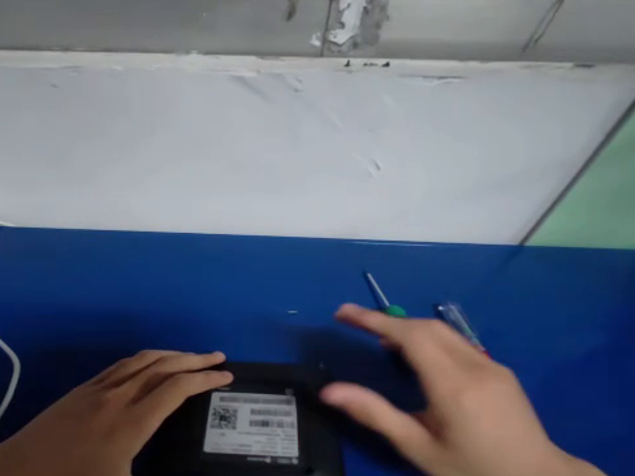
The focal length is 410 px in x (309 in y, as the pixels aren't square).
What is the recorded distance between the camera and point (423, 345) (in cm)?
22.2

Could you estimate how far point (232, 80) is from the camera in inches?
13.98

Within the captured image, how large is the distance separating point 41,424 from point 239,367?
0.133 meters

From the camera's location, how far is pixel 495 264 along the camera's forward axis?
558 mm

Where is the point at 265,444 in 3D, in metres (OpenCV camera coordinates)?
(-0.032, 0.167, 0.244)

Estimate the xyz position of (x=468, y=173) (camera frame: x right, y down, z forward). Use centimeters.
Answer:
(15.4, -9.0, 47.1)

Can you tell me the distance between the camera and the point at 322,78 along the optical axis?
363 millimetres

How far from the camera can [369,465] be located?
0.250 metres

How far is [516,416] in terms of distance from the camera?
0.745 ft

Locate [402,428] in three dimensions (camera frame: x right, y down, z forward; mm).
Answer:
(41, 126, 212)

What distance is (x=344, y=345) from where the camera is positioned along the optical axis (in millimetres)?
328

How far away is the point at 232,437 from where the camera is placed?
244 mm

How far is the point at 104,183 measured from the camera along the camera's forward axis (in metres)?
0.419

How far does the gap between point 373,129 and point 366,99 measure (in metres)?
0.038
